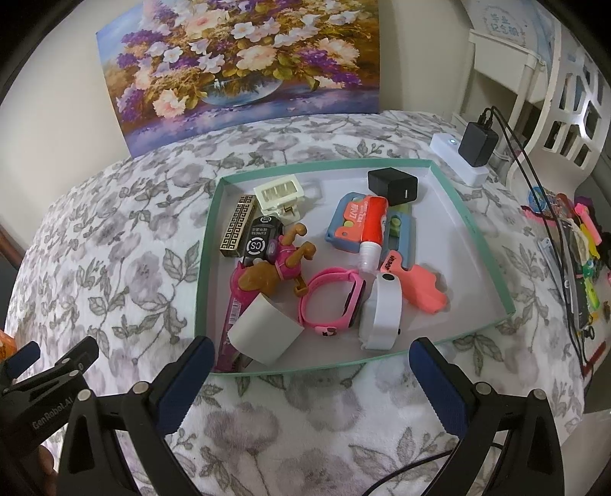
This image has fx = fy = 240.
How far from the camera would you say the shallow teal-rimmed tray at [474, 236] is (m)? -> 0.220 metres.
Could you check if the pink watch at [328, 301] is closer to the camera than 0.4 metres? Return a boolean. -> True
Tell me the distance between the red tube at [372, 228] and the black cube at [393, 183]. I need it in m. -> 0.074 metres.
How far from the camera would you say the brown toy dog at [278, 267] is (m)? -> 0.188 metres.
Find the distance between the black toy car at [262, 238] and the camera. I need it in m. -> 0.213 metres.
